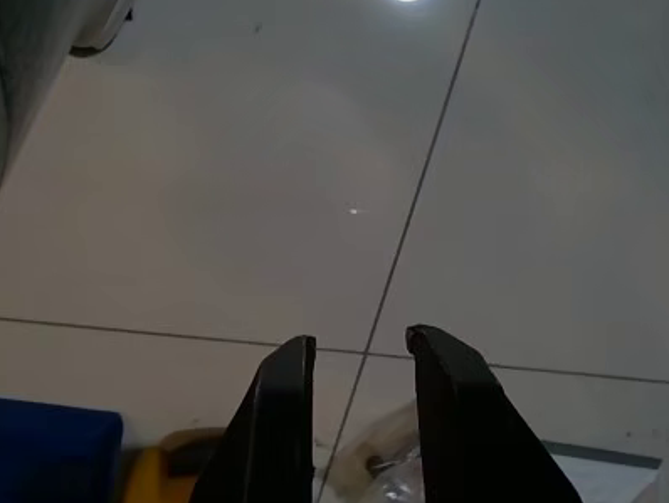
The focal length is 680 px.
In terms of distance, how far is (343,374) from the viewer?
765 mm

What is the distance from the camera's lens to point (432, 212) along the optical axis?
0.693 meters

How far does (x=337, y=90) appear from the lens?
2.006 ft

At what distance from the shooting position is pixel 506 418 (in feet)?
0.279

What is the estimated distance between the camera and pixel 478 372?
0.302 feet

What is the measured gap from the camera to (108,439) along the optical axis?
76.2 centimetres

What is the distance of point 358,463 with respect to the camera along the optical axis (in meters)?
0.816

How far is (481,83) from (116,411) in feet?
1.705

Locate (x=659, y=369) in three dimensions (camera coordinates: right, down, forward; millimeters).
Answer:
(390, 141, 838)

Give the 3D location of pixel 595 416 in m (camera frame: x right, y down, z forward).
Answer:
(0.320, 0.201, 0.854)

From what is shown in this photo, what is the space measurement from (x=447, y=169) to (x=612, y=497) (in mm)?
532

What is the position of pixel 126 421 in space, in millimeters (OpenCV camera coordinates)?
(-234, 191, 762)

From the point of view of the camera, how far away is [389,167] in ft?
2.166

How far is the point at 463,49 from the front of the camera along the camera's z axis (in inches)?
24.10
